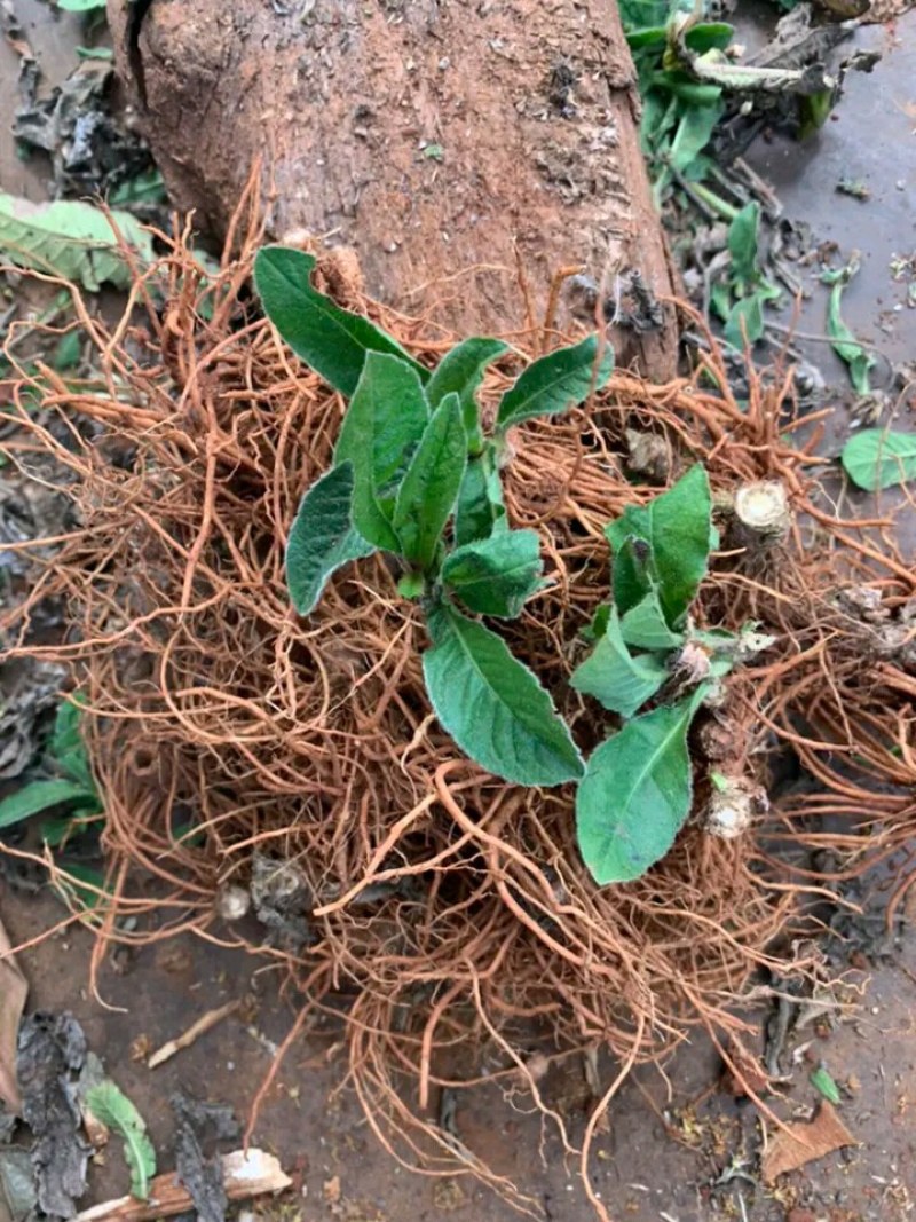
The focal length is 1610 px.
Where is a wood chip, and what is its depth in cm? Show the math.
Position in the image: (805, 1143)
Endpoints: (761, 1168), (842, 1122)
Span in the image = √((842 - 761)² + (1168 - 1122)²) = 93 px
Real span ≈ 3.5 cm
Depth = focal length · real span / span in the image = 1610 · 3.5 / 93 = 60.6 cm
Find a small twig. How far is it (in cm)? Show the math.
Position in the image: (194, 1033)
Endpoints: (148, 1065), (239, 1000)
Span in the image = √((239 - 148)² + (1065 - 1000)²) = 112 px
Real span ≈ 4.4 cm
Depth = focal length · real span / span in the image = 1610 · 4.4 / 112 = 63.3 cm
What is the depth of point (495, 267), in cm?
58.4
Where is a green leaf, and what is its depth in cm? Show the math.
Position in the image: (380, 442)
Endpoints: (376, 545), (389, 357)
Span in the image = √((389 - 376)² + (545 - 357)²) = 188 px
Real span ≈ 5.9 cm
Depth = focal length · real span / span in the image = 1610 · 5.9 / 188 = 50.5 cm
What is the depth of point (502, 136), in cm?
59.1
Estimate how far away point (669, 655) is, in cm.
53.9
